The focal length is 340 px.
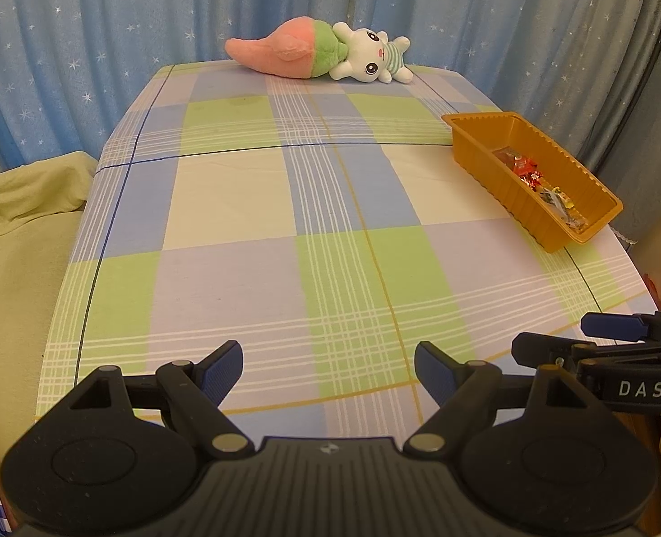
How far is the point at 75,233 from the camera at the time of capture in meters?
0.717

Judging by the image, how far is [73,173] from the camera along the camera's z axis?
0.697 metres

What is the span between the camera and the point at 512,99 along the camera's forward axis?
0.921 m

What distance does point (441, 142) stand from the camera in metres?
0.510

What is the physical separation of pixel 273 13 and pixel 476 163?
2.229ft

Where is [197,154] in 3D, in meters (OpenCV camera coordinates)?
(-0.186, -0.159, 0.428)

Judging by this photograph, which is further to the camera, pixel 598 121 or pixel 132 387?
pixel 598 121

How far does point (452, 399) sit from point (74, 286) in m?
0.367

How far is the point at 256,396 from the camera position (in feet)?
0.818

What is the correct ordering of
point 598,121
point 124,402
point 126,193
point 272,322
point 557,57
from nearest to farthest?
point 124,402
point 272,322
point 126,193
point 557,57
point 598,121

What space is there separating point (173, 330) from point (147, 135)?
0.353m

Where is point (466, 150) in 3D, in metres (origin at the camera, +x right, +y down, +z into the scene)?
(0.197, -0.170, 0.441)

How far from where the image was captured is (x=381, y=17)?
0.735 metres

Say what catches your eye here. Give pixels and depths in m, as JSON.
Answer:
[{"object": "blue curtain", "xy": [90, 46], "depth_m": 0.559}, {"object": "table", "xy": [230, 195], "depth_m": 0.384}]

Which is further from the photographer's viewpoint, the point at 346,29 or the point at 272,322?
the point at 346,29

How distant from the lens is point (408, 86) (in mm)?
646

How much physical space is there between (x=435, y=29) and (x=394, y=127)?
1.654 feet

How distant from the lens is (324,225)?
369 mm
